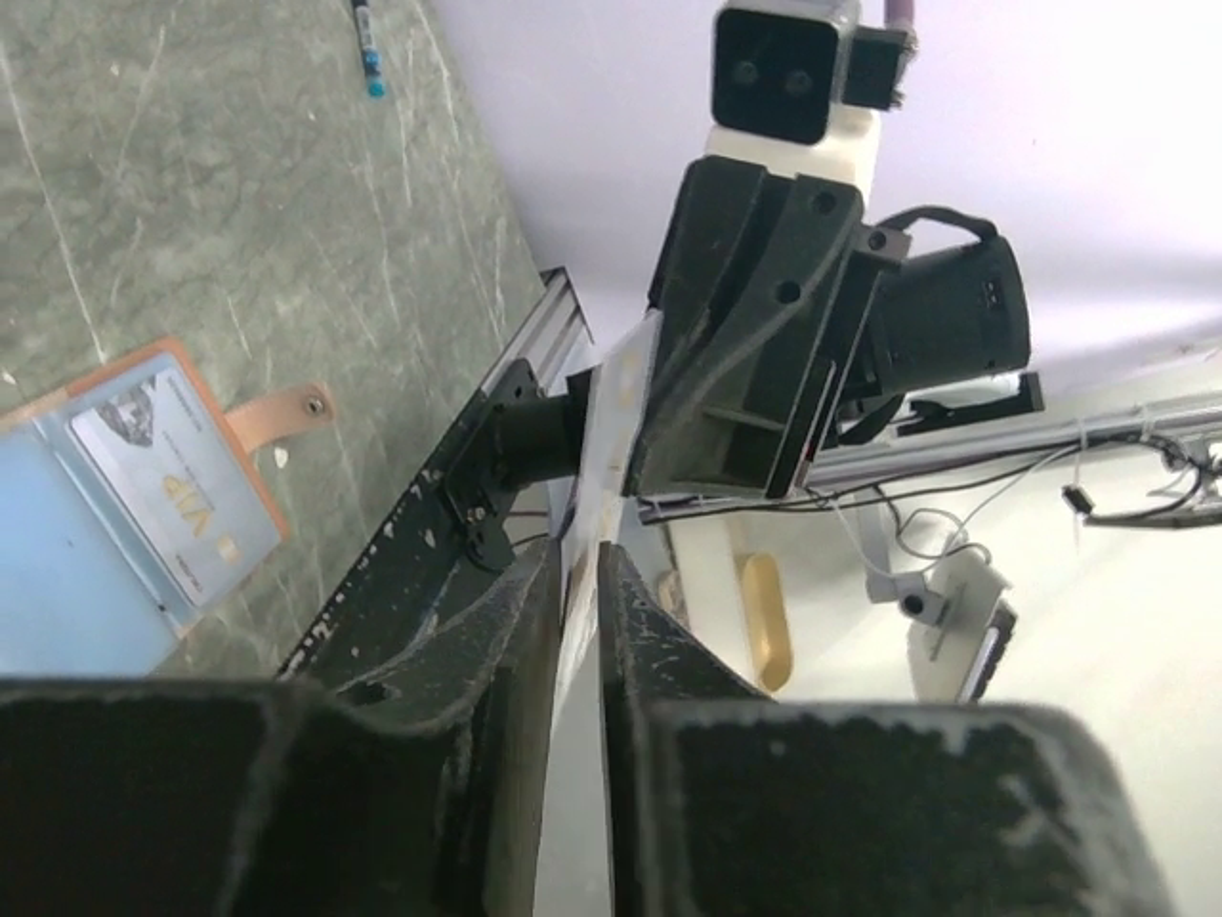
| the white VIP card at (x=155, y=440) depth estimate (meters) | 0.292 |
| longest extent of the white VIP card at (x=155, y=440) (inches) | 3.5 |
